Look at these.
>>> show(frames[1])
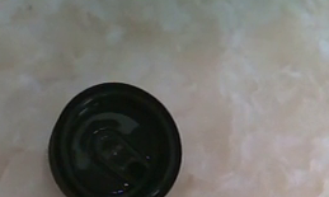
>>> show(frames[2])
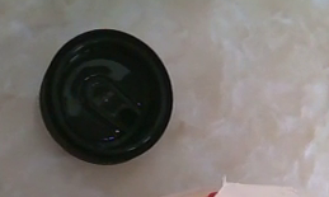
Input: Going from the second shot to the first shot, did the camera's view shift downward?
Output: No
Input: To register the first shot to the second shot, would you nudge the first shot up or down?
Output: Up
